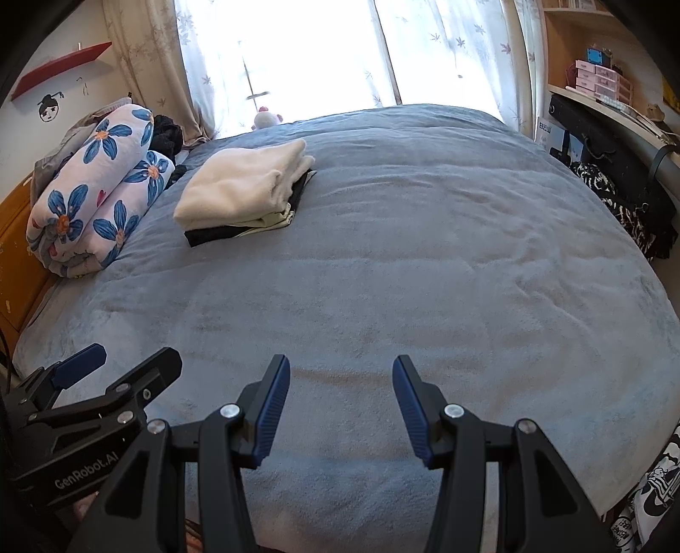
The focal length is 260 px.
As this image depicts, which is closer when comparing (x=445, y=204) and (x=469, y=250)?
(x=469, y=250)

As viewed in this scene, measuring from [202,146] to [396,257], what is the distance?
138.8cm

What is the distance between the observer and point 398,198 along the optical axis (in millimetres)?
489

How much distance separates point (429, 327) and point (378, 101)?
50.45 inches

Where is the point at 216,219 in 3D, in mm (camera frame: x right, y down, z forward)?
(-262, -155, 486)

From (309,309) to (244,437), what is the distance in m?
0.28

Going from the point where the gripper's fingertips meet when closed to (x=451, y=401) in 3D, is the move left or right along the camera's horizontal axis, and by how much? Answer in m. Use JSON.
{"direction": "right", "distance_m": 0.114}

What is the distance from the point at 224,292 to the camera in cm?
39.6

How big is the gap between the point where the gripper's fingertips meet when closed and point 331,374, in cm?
15.5

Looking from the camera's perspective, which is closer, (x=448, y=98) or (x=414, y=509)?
(x=414, y=509)

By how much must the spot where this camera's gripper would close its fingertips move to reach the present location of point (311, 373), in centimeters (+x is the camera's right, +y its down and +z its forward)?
(-3.5, 5.3, 15.0)

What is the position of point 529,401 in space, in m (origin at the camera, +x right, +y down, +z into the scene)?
(0.205, 0.117, 0.211)

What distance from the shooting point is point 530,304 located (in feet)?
0.95

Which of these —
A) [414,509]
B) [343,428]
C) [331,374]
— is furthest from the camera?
[331,374]

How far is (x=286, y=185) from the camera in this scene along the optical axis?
51.0cm

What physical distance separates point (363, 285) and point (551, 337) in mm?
269

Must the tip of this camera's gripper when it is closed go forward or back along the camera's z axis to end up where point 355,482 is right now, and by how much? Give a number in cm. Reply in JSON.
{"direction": "forward", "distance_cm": 6.6}

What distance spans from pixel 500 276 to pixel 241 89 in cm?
153.6

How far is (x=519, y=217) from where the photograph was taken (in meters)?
0.41

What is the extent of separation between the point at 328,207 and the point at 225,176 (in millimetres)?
267

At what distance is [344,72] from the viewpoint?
3.111 ft

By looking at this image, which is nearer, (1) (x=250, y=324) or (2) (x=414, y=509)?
(2) (x=414, y=509)

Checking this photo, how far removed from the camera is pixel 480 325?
0.29 m

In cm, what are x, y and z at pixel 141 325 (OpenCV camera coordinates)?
(-36.5, 5.8, 37.1)

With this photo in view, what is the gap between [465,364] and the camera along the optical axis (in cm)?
26.2

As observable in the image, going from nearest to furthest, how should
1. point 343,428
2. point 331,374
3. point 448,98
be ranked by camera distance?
point 343,428, point 331,374, point 448,98

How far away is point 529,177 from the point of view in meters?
0.50
